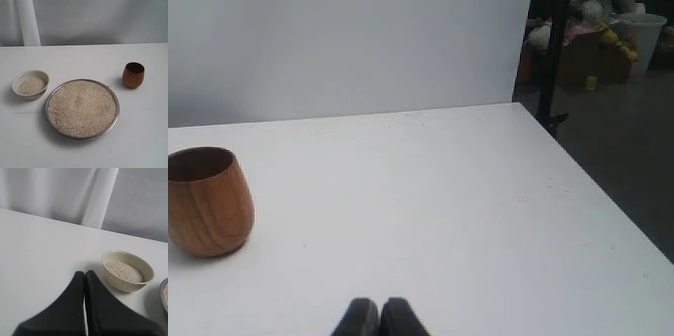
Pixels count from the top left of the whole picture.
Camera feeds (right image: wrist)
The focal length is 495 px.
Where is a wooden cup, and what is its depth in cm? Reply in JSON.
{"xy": [203, 200], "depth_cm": 39.1}
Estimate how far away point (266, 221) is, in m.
0.480
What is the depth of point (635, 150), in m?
2.283
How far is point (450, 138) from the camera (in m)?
0.625
